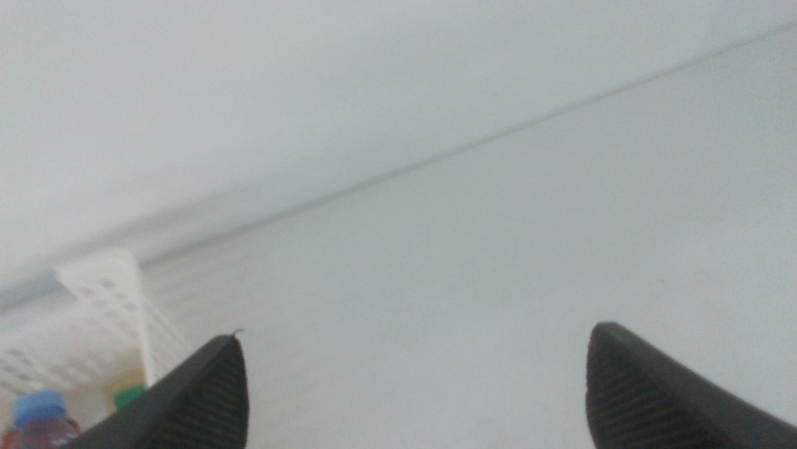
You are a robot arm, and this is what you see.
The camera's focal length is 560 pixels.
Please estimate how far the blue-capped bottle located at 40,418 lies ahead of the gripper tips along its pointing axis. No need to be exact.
approx. 22 centimeters
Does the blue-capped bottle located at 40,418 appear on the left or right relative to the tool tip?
left
